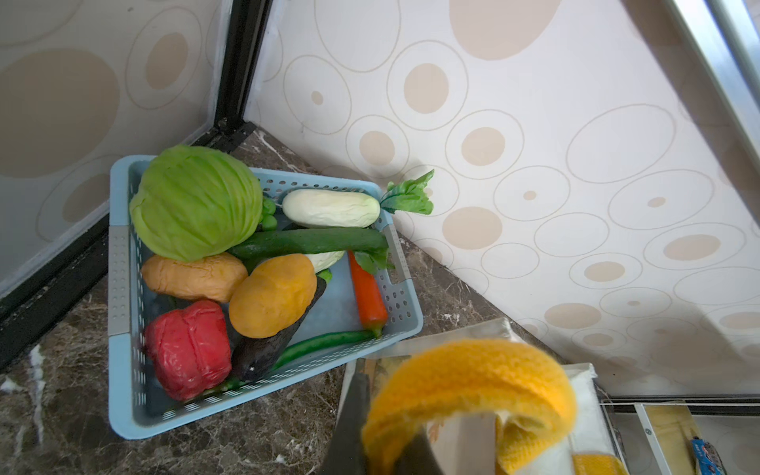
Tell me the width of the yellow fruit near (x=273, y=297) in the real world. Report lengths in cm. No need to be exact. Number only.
6
